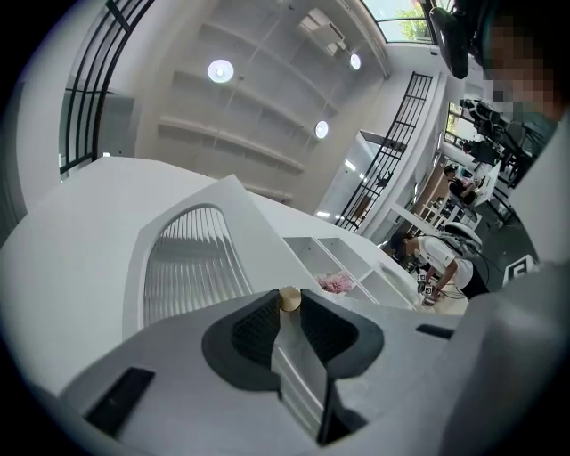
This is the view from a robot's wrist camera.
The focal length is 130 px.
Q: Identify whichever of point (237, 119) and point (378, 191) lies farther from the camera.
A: point (378, 191)
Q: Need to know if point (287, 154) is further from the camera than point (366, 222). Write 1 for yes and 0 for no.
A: 1
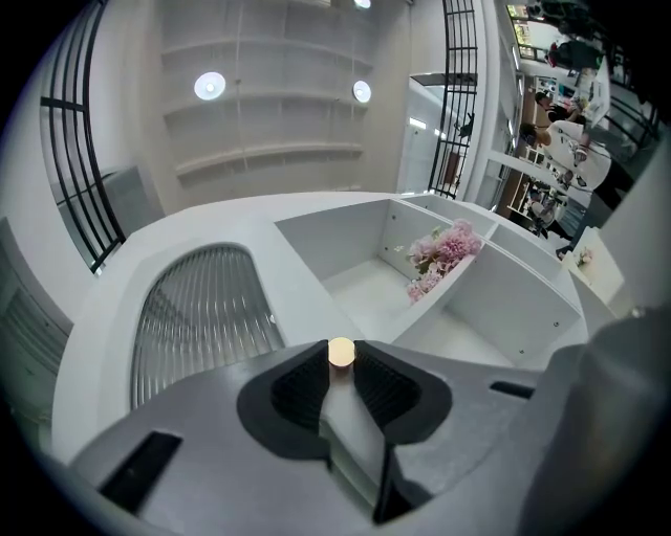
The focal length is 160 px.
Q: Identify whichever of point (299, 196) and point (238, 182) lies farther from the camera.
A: point (238, 182)
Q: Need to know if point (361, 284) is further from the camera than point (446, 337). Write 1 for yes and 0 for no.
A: 1
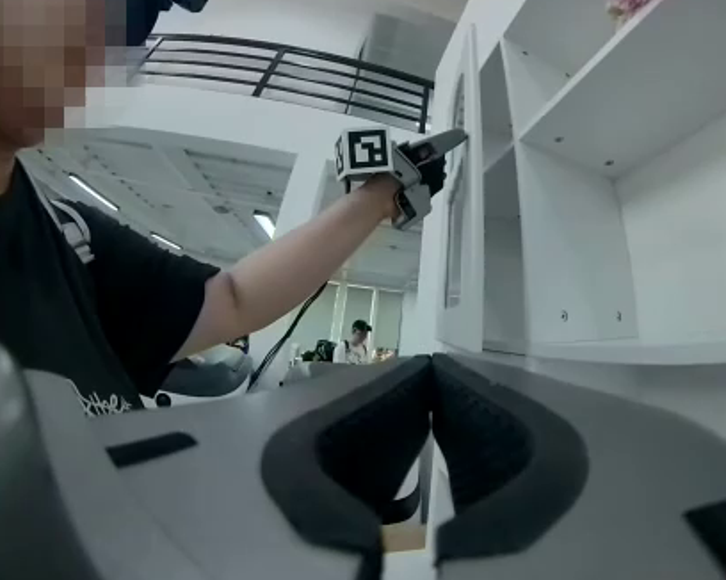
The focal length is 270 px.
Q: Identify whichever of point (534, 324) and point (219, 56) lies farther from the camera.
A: point (219, 56)
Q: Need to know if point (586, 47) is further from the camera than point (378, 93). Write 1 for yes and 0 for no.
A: 0
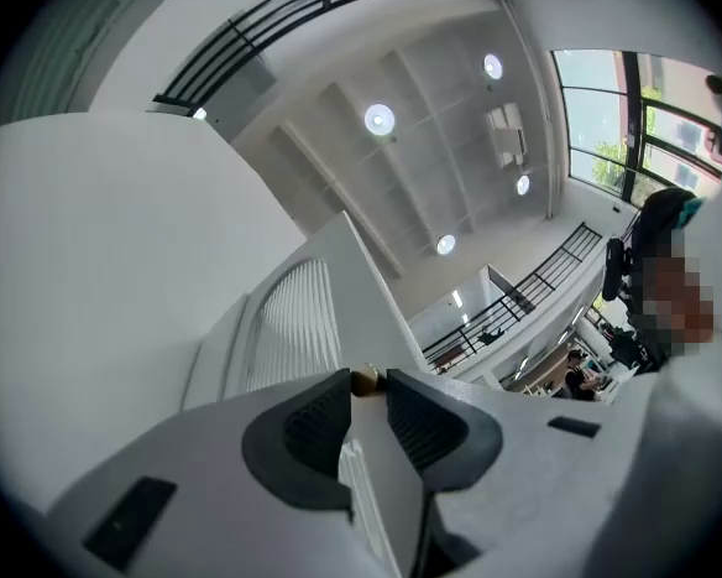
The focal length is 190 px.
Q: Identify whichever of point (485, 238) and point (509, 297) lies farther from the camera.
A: point (485, 238)
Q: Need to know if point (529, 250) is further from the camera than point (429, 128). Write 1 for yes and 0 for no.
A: 1
